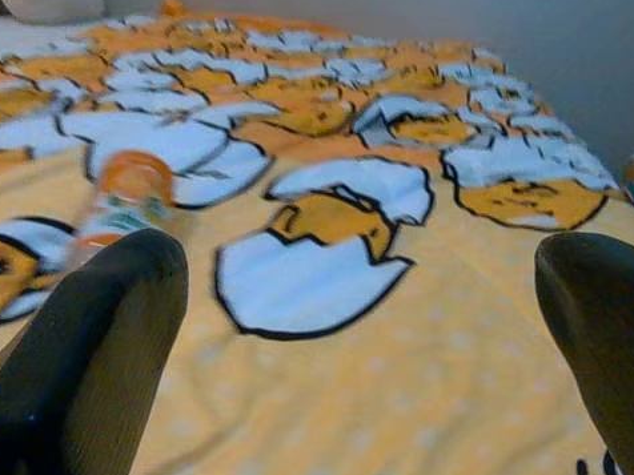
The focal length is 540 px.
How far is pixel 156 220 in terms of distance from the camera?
36.0 centimetres

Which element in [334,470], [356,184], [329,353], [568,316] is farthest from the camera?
[356,184]

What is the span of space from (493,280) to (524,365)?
73 millimetres

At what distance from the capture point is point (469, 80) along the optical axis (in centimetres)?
82.0

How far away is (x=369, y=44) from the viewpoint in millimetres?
1079

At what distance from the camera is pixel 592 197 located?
18.50 inches

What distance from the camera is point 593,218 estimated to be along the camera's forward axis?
43.5 centimetres

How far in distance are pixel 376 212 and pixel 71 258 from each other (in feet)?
0.708

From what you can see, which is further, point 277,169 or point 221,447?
point 277,169

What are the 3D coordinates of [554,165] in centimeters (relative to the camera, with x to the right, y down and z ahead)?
(23.5, -7.1, 52.6)

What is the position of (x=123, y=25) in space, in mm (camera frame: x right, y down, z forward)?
(-394, -431, 1075)

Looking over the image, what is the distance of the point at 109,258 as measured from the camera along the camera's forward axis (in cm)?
8.5

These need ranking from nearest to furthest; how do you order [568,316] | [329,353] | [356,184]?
[568,316], [329,353], [356,184]

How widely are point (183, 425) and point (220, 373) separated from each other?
32 mm

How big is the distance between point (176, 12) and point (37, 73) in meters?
0.605

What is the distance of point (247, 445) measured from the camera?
0.799 ft

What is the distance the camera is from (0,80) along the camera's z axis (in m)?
0.705

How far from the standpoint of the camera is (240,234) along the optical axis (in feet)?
1.237

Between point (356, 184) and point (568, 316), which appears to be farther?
point (356, 184)

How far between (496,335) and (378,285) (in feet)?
0.245

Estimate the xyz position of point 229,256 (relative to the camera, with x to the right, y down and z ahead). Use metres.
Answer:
(-0.057, 0.012, 0.355)

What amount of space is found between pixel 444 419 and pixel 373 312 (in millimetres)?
78

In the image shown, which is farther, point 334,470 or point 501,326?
point 501,326
